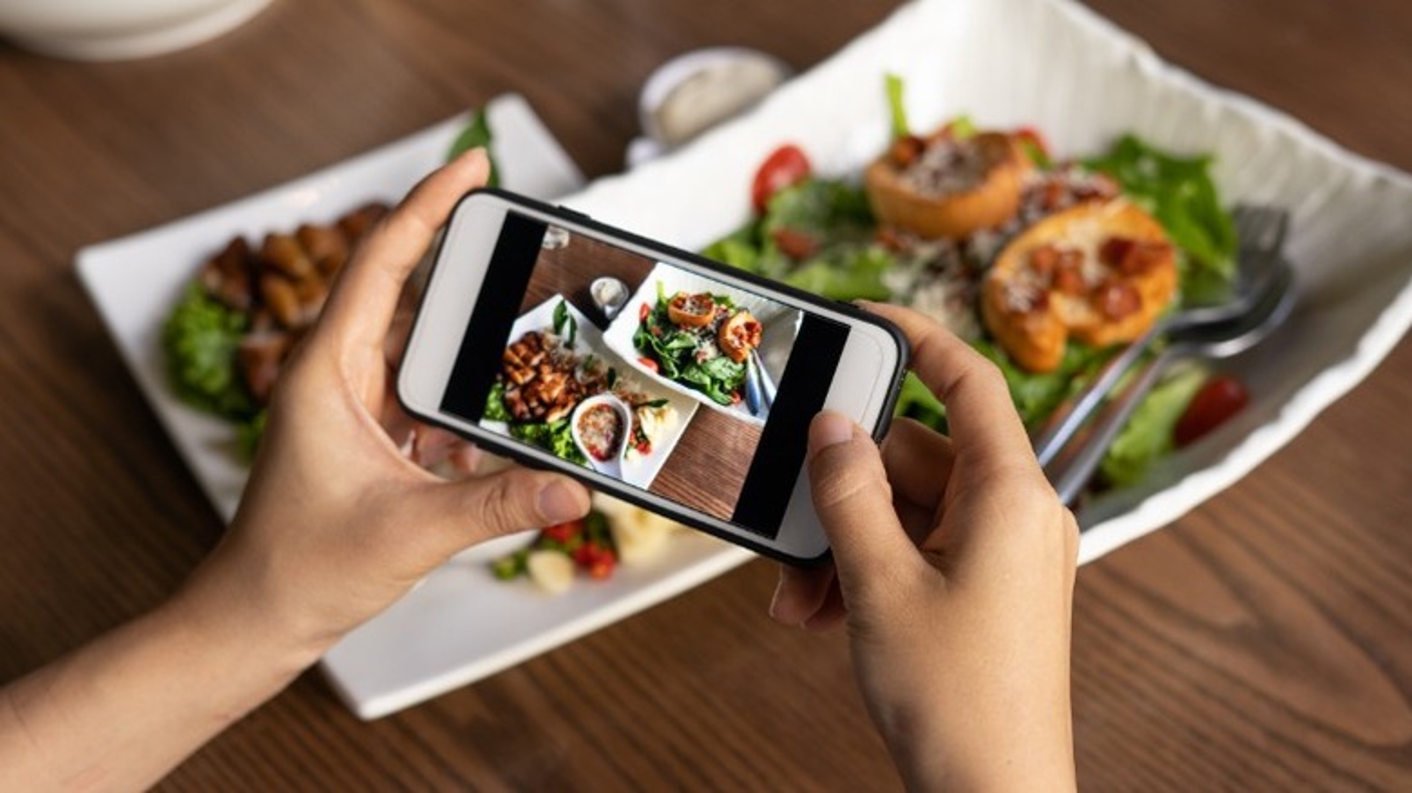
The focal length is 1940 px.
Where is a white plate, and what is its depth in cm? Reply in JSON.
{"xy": [464, 585], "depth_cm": 66.1}
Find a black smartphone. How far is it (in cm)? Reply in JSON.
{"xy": [641, 370], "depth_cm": 57.7}
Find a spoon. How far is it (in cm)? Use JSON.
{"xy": [1244, 301], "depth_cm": 73.5}
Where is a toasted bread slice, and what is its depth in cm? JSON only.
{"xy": [1079, 281], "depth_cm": 73.3}
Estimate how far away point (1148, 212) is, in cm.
75.3
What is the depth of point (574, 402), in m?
0.585
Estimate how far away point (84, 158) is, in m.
0.815
